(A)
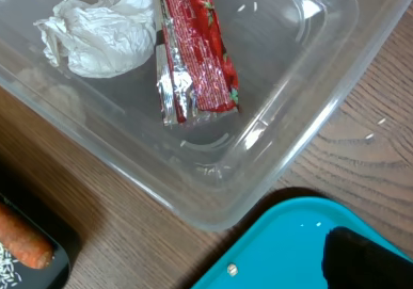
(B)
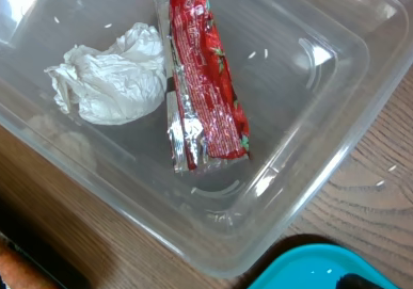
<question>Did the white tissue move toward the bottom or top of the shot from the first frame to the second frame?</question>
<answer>Bottom</answer>
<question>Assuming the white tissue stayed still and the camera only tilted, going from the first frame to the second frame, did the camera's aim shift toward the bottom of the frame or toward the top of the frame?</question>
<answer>Toward the top of the frame</answer>
